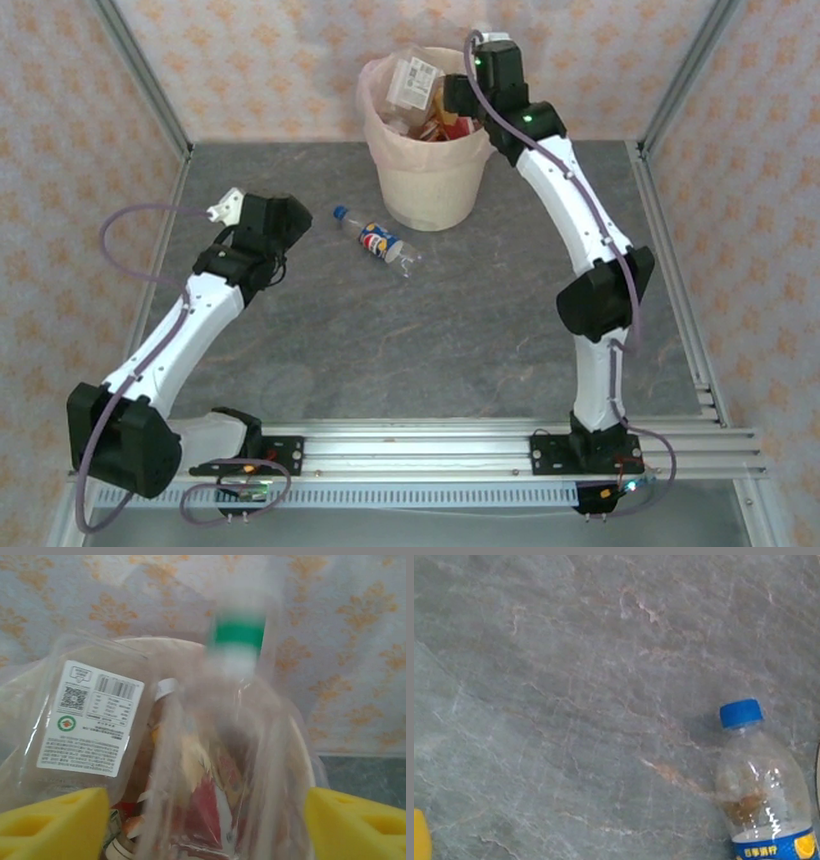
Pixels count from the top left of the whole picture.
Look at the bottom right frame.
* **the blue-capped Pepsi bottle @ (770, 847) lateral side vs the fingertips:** right
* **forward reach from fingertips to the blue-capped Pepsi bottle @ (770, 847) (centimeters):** 14
